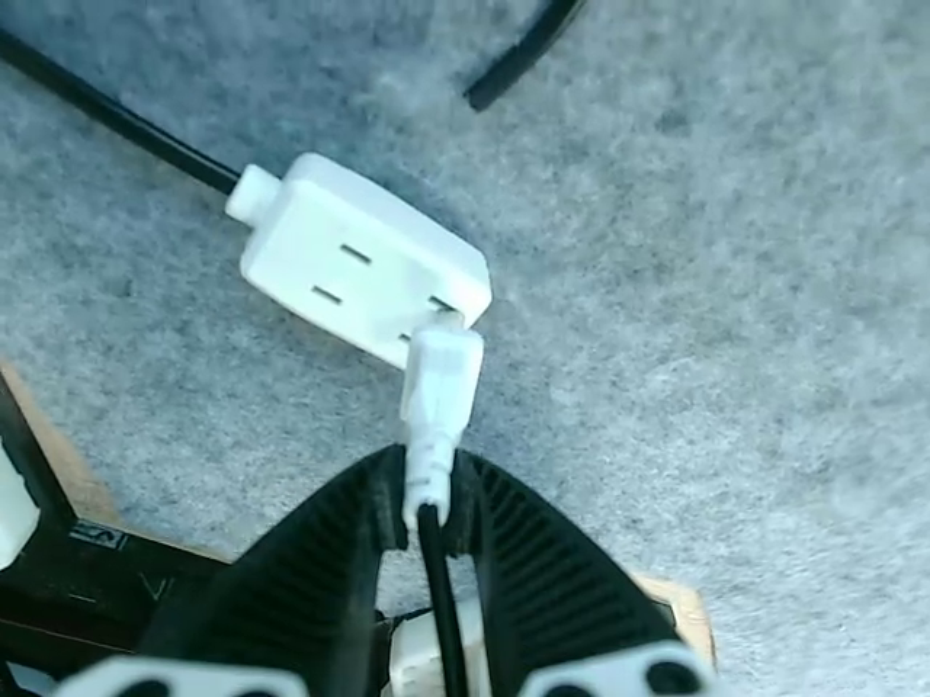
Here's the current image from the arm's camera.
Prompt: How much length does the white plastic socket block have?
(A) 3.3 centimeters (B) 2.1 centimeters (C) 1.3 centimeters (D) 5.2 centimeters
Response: D

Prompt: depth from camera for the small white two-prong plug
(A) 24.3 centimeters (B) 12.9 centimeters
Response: B

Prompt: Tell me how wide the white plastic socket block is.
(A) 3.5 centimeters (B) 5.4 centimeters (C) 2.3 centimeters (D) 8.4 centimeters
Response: A

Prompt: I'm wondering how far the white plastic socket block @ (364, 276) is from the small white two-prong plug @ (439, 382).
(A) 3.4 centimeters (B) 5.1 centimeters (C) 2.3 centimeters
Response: A

